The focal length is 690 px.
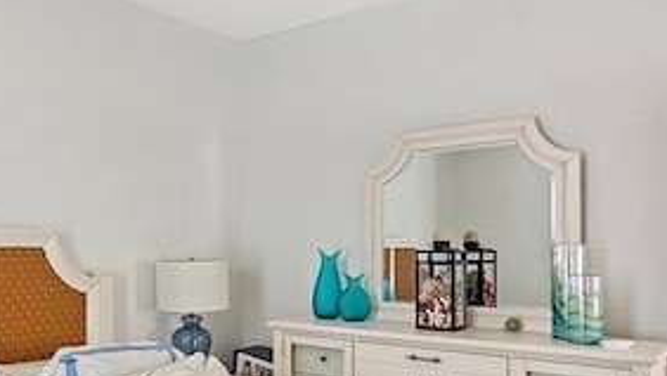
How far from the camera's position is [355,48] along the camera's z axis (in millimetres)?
3745

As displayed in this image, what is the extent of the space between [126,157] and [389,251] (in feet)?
4.53

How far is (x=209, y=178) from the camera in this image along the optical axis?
3.78 metres

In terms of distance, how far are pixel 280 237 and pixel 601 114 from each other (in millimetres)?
1695

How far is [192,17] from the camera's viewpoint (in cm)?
365

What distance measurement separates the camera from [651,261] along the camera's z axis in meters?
2.95

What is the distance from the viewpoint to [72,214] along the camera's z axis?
2.95 meters

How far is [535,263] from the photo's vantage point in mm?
3142

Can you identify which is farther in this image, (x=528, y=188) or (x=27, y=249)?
(x=528, y=188)

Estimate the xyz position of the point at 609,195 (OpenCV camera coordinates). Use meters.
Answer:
(1.09, 0.04, 3.06)

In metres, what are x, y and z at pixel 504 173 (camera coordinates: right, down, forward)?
(0.73, -0.05, 3.25)

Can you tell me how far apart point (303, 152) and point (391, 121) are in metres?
0.53

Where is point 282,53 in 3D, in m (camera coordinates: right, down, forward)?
(-0.31, -0.76, 3.98)

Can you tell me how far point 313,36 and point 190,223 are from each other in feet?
4.02

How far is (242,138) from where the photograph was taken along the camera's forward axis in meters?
4.05

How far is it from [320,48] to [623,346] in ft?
6.91

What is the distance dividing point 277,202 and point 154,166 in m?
0.80

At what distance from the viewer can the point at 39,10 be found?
9.47ft

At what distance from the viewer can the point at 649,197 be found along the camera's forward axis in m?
2.97
